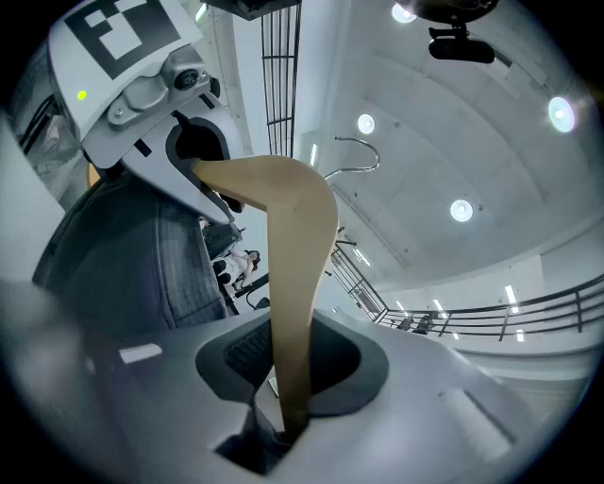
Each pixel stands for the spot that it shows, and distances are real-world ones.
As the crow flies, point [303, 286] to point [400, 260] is 6.58 m.
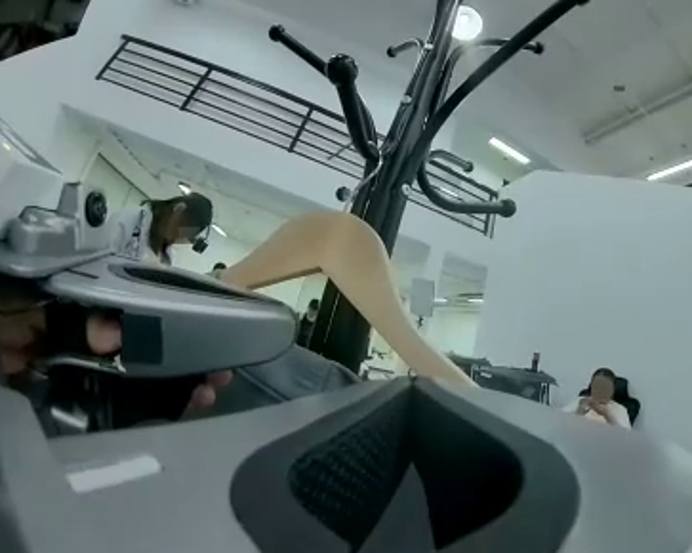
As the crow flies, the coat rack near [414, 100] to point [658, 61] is 5.57 m.
